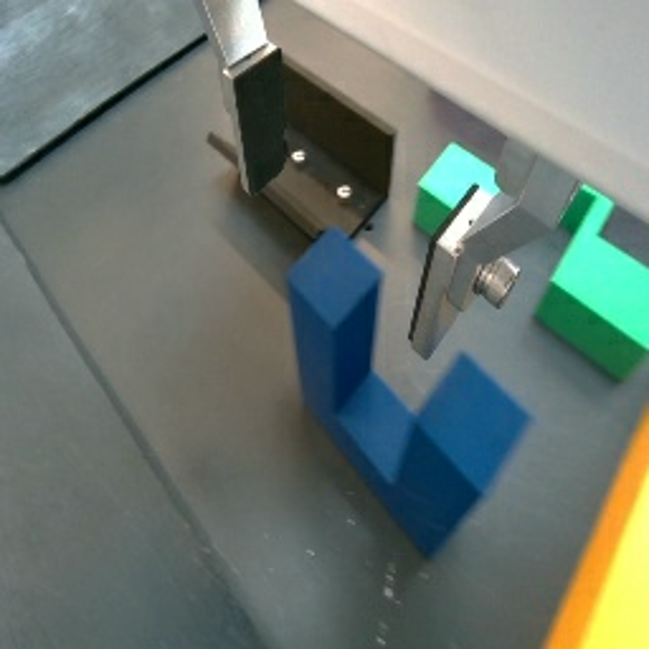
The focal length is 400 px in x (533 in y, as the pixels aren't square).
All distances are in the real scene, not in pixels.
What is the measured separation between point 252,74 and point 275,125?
1.8 cm

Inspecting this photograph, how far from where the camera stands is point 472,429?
13.8 cm

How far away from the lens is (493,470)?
13.1cm

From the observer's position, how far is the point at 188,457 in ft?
0.796

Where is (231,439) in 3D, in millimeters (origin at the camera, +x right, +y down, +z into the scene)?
(-53, 54, 246)

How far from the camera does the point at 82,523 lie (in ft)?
0.621

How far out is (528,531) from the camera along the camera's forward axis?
215mm

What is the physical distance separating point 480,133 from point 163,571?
348 mm

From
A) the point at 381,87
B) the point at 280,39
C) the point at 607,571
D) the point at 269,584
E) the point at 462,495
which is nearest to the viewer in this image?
the point at 462,495

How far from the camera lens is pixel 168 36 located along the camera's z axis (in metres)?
0.415

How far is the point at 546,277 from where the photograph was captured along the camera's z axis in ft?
0.928

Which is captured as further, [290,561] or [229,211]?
[229,211]

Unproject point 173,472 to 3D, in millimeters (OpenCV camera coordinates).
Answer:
(-87, 68, 239)

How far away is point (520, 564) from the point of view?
0.686 ft

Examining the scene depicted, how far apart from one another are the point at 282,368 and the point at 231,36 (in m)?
0.169

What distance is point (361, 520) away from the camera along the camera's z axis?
0.222 m

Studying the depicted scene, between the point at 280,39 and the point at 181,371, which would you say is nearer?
the point at 181,371

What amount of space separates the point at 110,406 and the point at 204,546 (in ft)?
0.294

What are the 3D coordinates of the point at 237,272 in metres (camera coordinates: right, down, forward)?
(-0.061, -0.029, 0.299)

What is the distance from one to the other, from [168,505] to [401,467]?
0.131m

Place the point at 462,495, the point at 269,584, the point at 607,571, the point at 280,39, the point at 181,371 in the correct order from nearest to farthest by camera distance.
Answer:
the point at 462,495
the point at 607,571
the point at 269,584
the point at 181,371
the point at 280,39

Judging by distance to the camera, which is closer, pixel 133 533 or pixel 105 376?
pixel 133 533

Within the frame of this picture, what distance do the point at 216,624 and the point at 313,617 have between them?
0.049 meters
